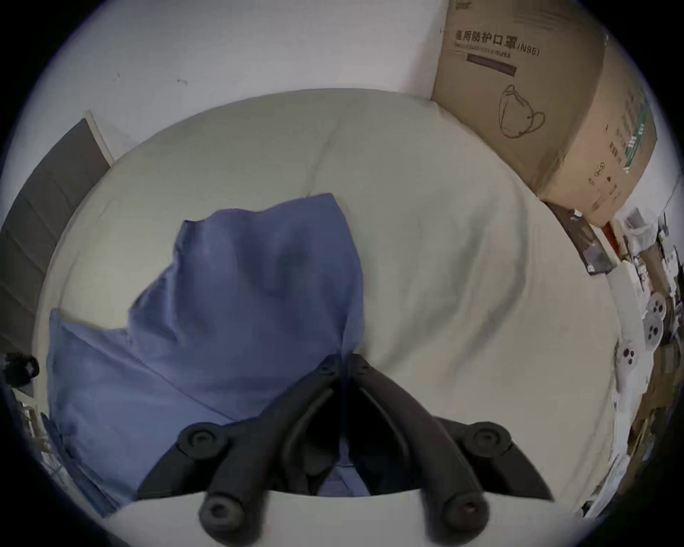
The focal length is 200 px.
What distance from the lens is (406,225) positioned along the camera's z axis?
16.9 centimetres

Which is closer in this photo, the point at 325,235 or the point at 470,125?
the point at 325,235

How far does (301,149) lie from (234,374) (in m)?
0.263

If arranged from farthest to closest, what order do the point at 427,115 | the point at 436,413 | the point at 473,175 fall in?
the point at 427,115, the point at 473,175, the point at 436,413

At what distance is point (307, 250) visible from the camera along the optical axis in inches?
5.84

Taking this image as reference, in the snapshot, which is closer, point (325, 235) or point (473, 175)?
point (325, 235)

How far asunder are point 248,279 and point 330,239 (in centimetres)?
6.8

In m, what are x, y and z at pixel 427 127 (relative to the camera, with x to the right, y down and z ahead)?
(0.170, -0.293, 0.312)

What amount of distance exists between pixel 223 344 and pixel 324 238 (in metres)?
0.104

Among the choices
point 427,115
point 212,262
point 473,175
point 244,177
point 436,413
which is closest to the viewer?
point 436,413

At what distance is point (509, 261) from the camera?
156 mm

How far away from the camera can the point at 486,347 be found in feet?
0.387

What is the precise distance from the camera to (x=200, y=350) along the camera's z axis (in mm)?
107

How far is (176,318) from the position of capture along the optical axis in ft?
0.376

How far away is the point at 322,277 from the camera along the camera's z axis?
14.0 centimetres

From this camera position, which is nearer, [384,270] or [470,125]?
[384,270]

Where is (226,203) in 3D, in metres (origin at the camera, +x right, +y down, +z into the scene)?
(-0.121, -0.073, 0.182)

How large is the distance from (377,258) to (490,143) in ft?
1.543

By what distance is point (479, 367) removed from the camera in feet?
0.365

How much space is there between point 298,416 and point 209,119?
0.686 m

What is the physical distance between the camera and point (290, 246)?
14.9 centimetres

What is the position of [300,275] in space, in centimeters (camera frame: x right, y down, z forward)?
(-2.9, 0.1, 14.0)

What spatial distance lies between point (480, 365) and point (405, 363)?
5.9 cm
